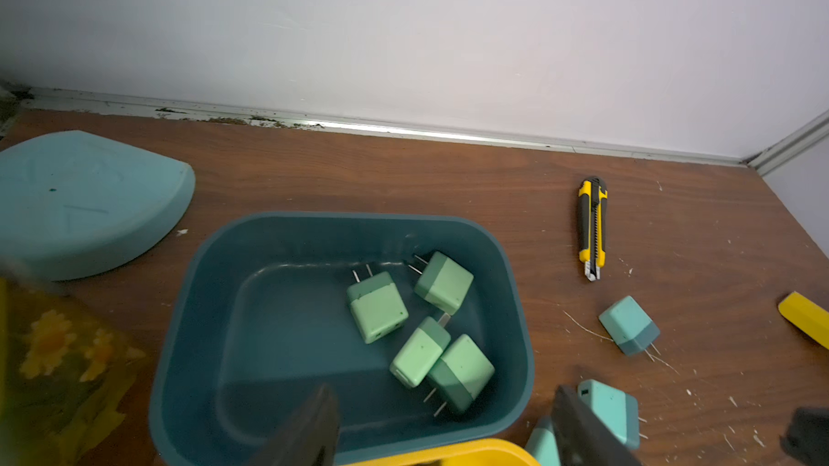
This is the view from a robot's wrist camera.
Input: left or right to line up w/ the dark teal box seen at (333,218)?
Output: Left.
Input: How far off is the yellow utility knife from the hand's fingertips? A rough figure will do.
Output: 0.37 m.
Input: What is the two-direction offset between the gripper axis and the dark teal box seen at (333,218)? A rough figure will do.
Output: Left 0.09 m; down 0.03 m.
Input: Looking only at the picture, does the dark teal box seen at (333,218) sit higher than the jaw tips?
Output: Yes.
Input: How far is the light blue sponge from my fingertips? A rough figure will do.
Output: 0.35 m.
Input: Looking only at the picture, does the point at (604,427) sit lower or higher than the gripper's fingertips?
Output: Lower.
